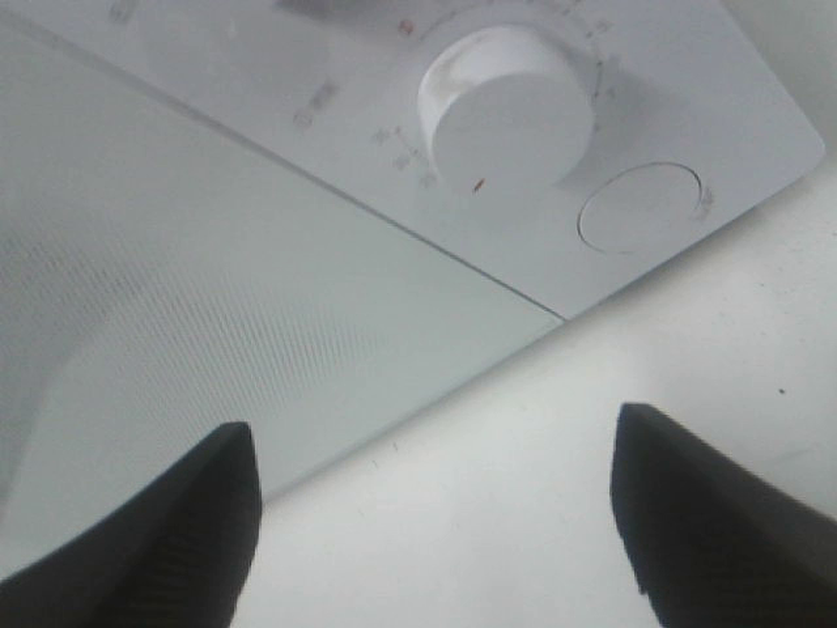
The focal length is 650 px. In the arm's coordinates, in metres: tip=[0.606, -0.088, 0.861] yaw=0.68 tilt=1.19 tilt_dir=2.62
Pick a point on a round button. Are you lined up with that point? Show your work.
Round button: pixel (644, 209)
Spot straight below the gripper: (676, 583)
Offset right in the picture ≈ 0.038 m, ignoring height (the point only appears left of the landing spot because of the viewpoint)
Offset up in the picture ≈ 0.081 m
Picture right, in the arm's axes = (cos(yaw), sin(yaw)) = (cos(0.68), sin(0.68)) = (0.778, 0.629)
Picture up, in the arm's axes = (-sin(yaw), cos(yaw)) = (-0.629, 0.778)
Move = offset right * picture right + offset up * picture up = 0.038 * (0.778, 0.629) + 0.081 * (-0.629, 0.778) = (-0.021, 0.087) m
Target = tip + move = (0.606, -0.088) + (-0.021, 0.087) = (0.585, -0.001) m
Distance to move = sqrt((-0.021)^2 + 0.087^2) = 0.089 m
Lined up (within 0.02 m)? 0.089 >= 0.02, so no
